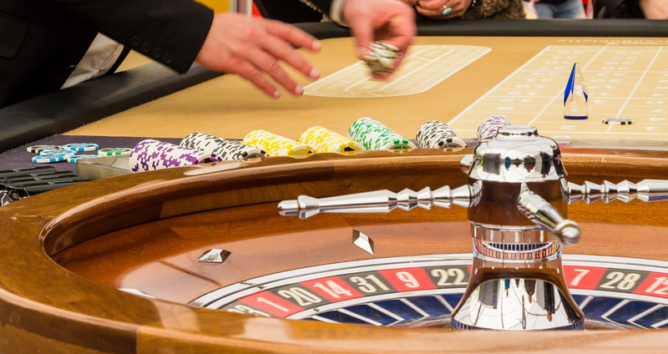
(1) Find the real distance, not the image one, between the wheel spindle arm located at <378, 201> and the white chip stack located at <221, 147>. (Unit: feet) Number only.
Solution: 2.0
(2) So which is further, the yellow chip stack located at <275, 144> or the point at <143, 232>?
Solution: yellow chip stack located at <275, 144>
(3) Compute the depth of the wheel spindle arm located at <378, 201> in camera coordinates. (Unit: feet) Number only.
Solution: 3.4
(4) Where along the depth axis is the white chip stack located at <221, 147>, counting from the camera? (Unit: feet) Number only.
Solution: 5.4
(5) How much farther into the scene does the point at <49, 25> lie than the point at <256, 239>? (Unit: feet) Number only.
Solution: 4.0
(6) Give me the depth of the point at <218, 230>. (Unit: feet) Number only.
Solution: 4.2
(7) How far off is the yellow chip stack located at <275, 144> from the point at <143, 232>? (Unit: feet) Number only.
Solution: 1.4
